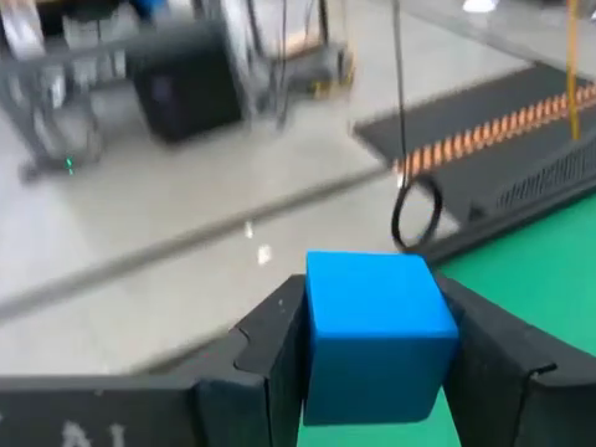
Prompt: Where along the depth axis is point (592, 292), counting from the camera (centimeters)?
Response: 31.6cm, roughly.

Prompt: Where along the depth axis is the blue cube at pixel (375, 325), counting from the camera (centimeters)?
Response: 7.8cm, roughly.

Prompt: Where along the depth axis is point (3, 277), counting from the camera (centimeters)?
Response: 166.3cm, roughly.

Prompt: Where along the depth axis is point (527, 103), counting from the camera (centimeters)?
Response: 212.1cm, roughly.

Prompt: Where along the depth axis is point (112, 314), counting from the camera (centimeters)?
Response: 144.3cm, roughly.

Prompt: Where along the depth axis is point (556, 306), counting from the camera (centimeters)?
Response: 31.2cm, roughly.

